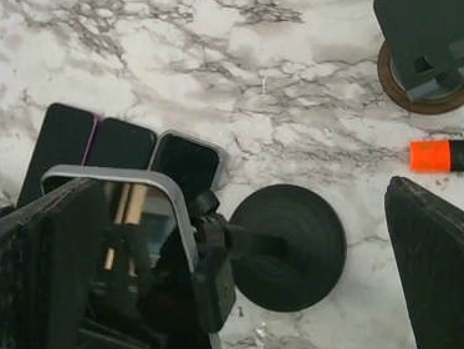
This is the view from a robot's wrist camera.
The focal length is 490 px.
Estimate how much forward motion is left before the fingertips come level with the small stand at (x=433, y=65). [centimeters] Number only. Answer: 20.0
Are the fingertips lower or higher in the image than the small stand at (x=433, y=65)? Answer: lower
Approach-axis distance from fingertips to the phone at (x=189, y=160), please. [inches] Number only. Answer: 8.1
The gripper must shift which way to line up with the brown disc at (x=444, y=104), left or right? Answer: right
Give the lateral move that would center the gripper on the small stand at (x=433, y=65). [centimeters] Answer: 14.2 right
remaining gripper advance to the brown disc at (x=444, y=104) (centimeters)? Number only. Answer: 20.8
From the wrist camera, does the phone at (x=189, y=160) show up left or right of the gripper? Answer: left
